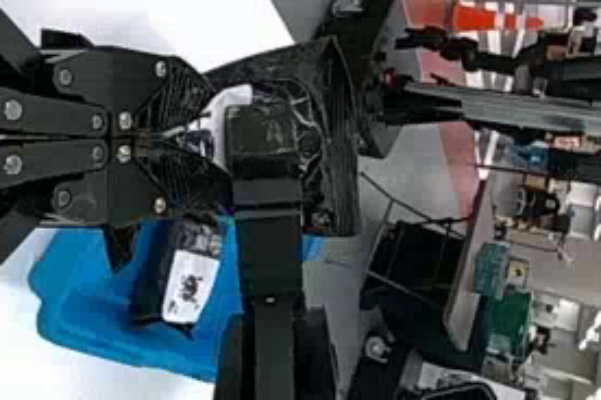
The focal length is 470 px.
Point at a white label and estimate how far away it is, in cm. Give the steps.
Position in the image: (194, 268)
Opposite edges: (180, 323), (197, 255)
Size in pixels = √((197 − 180)² + (323 − 255)²) = 70 px
Actual size ≈ 6.5 cm
Distance from the camera = focal length × actual size / size in pixels = 470 × 6.5 / 70 = 43.6 cm
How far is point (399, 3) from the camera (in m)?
2.08
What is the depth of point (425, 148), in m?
4.12
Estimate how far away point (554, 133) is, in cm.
191.4
